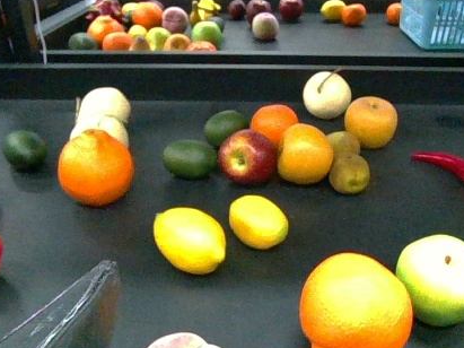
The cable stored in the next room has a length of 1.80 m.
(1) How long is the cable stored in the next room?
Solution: 1.80 m
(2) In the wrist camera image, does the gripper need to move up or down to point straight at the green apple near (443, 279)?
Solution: down
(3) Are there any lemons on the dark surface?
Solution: Yes, there are yellow lemons on the dark surface.
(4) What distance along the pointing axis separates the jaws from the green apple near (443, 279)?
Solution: 23.7cm
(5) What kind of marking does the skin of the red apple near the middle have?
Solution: Its red skin is mottled with lighter, yellowish specks and streaks.
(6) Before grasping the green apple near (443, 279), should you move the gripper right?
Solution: yes
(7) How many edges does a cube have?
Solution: A cube has twelve edges.
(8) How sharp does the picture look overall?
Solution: The picture looks somewhat soft and grainy, with limited fine detail.
